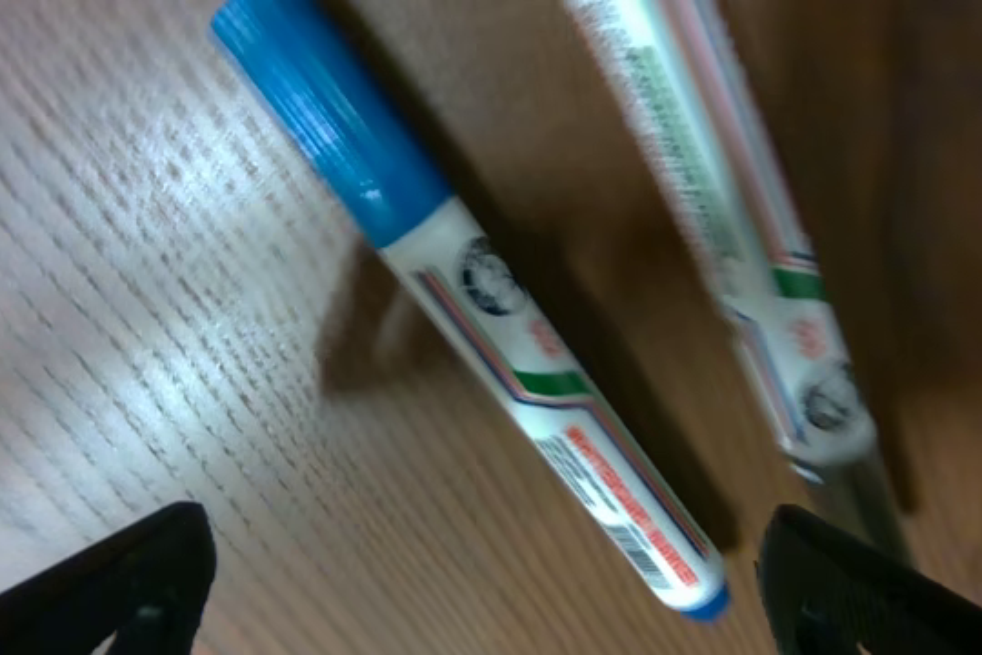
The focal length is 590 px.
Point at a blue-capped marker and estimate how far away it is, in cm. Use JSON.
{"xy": [297, 60], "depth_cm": 8.1}
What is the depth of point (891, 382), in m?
0.11
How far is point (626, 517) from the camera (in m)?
0.11
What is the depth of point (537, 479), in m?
0.12
